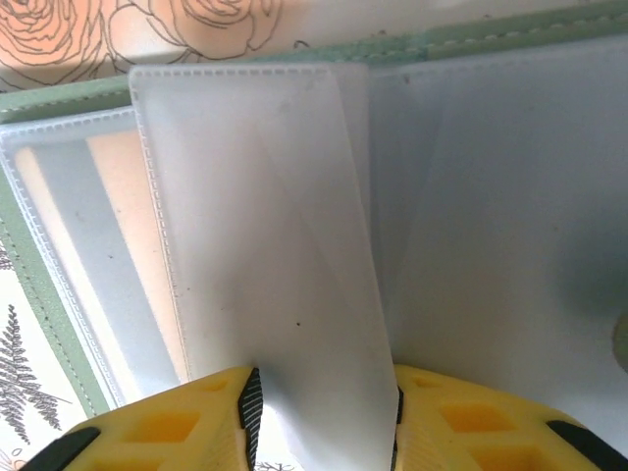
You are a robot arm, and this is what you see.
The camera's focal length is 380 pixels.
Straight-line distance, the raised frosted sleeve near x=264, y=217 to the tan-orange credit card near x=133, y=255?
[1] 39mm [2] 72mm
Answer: 1
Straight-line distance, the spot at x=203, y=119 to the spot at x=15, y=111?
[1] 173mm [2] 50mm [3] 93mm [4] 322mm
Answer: 2
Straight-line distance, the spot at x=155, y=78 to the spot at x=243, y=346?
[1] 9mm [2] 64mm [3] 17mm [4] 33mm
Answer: 2
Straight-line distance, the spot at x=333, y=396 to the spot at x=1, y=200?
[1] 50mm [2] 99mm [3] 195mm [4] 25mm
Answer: 2
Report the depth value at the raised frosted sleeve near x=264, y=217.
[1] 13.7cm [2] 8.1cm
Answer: 2
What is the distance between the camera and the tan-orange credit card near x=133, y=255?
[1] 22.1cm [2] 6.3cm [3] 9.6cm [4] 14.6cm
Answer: 3
